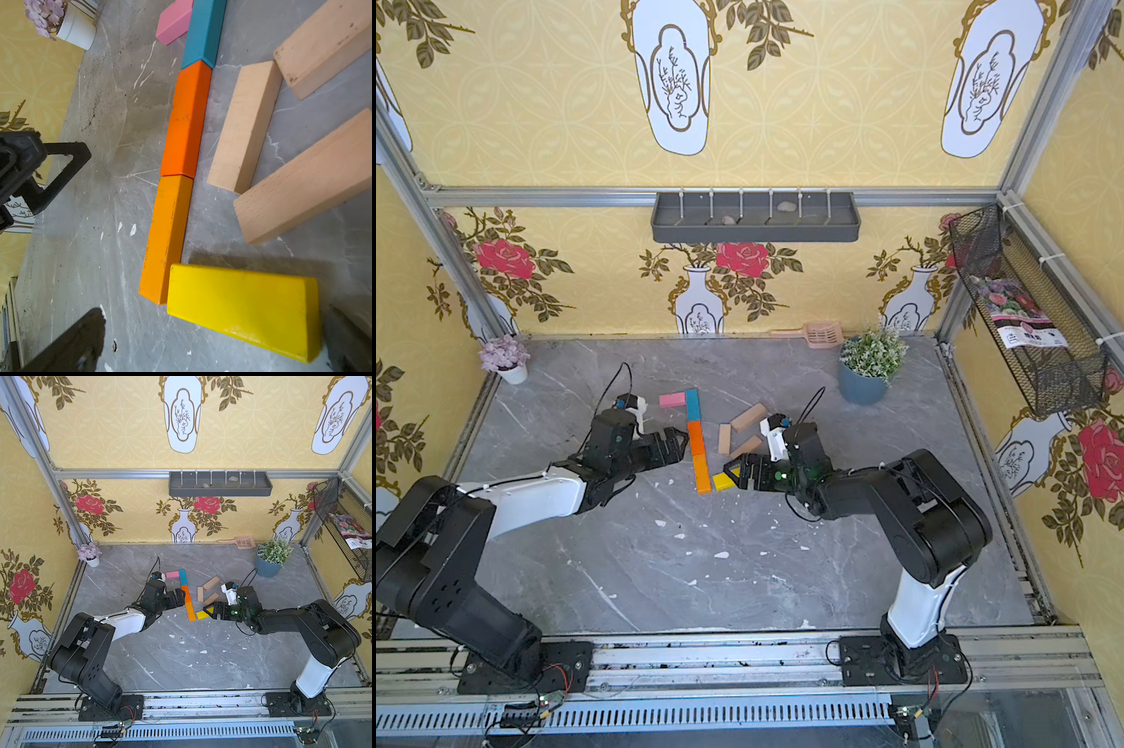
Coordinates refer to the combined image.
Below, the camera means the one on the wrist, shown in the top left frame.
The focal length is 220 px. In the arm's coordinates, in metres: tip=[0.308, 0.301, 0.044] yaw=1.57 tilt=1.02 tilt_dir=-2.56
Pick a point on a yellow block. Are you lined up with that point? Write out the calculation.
Yellow block: pixel (242, 303)
Going straight down, the gripper lands at: (240, 315)
Gap right in the image ≈ 0.002 m
Gap up in the image ≈ 0.005 m
Image right, in the arm's axes = (cos(yaw), sin(yaw)) = (cos(1.57), sin(1.57)) = (0.001, 1.000)
Image up, in the arm's axes = (-sin(yaw), cos(yaw)) = (-1.000, 0.001)
Move = gap right * image right + gap up * image up = 0.002 * (0.001, 1.000) + 0.005 * (-1.000, 0.001) = (-0.005, 0.002) m
New position = tip + move = (0.308, 0.301) + (-0.005, 0.002) = (0.303, 0.303) m
Length of the move = sqrt((-0.005)^2 + 0.002^2) = 0.005 m
Lined up (within 0.02 m)? 0.005 < 0.02, so yes
